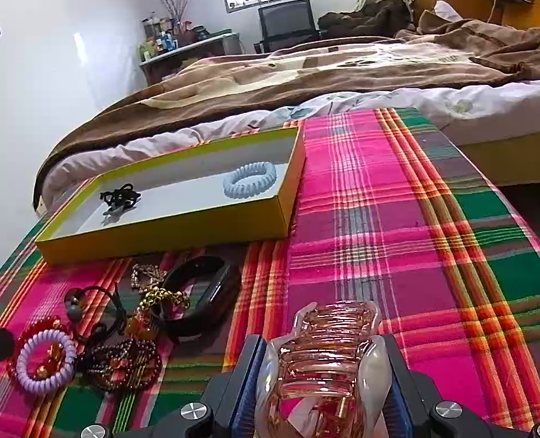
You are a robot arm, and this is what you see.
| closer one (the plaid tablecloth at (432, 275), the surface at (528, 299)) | The surface at (528, 299) |
